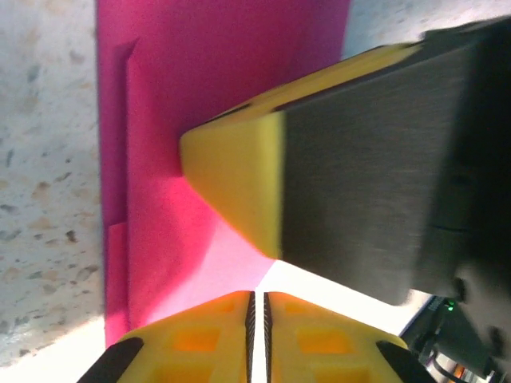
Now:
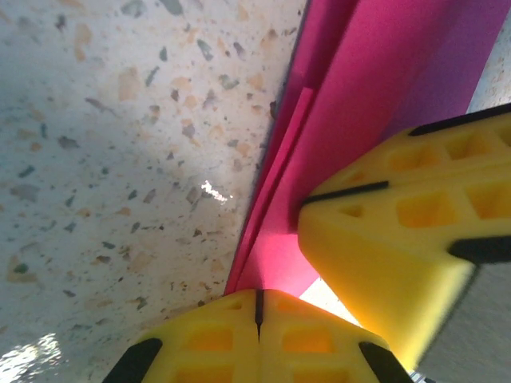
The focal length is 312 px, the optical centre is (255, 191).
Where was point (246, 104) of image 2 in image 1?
[37, 243]
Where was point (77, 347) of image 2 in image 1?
out of view
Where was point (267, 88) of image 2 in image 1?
[56, 225]
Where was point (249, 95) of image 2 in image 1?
[38, 236]
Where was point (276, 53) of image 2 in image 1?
[55, 197]
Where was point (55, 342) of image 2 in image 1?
out of view
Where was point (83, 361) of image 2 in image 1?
out of view
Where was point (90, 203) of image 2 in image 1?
out of view
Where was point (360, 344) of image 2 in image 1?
on the gripper
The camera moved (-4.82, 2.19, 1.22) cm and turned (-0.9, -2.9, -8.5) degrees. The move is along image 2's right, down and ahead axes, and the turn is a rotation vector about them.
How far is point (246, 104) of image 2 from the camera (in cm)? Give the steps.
Same point in image 1: (37, 243)
Lens distortion: small
Without the rotation = (37, 243) rotated by (0.9, 2.9, 8.5) degrees = (55, 206)
Parallax in x = 55 − 246 = -191 px
Pixels from centre = 55 − 255 = -200 px
Depth = (focal length × move right − pixels from centre × move ahead) ÷ parallax = (312 × (-4.82) − (-200) × 1.22) ÷ (-191) = (-1503.84 − (-244)) ÷ (-191) = -1259.84 ÷ (-191) = 6.6 cm
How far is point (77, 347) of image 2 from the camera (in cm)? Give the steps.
Same point in image 1: out of view, so can't triangulate
Depth by eye ≈ 6.5 cm
